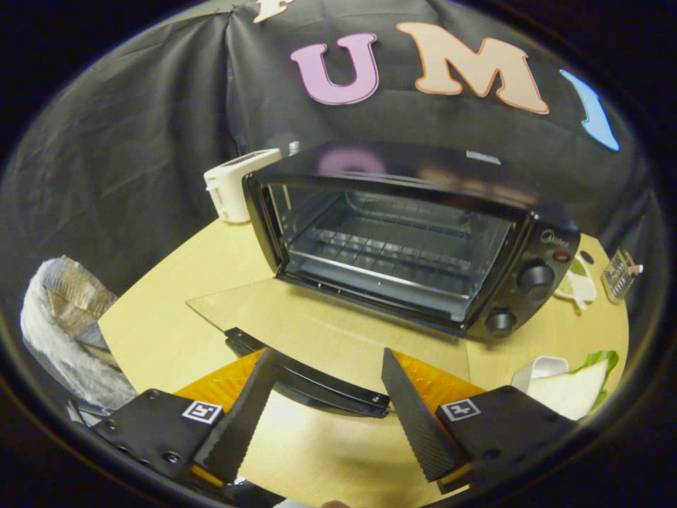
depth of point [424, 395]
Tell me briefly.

Roughly 3.2 inches from the viewpoint.

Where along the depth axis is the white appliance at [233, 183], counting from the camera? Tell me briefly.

18.8 inches.

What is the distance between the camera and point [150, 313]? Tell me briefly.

Depth: 13.3 inches.

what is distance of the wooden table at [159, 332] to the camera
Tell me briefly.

Roughly 11.7 inches from the viewpoint.

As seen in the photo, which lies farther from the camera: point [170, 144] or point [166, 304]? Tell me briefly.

Point [170, 144] sits farther back.

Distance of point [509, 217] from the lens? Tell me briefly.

Depth: 5.3 inches.

